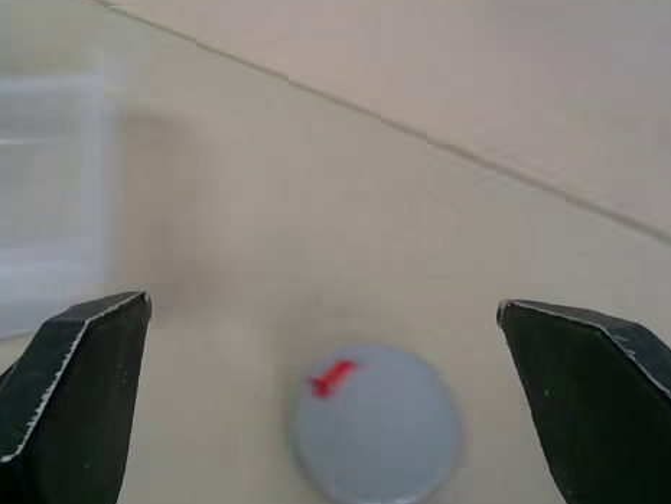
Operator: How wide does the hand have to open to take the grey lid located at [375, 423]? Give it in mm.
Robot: ~48 mm.
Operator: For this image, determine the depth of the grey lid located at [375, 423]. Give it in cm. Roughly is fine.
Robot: ~16 cm.
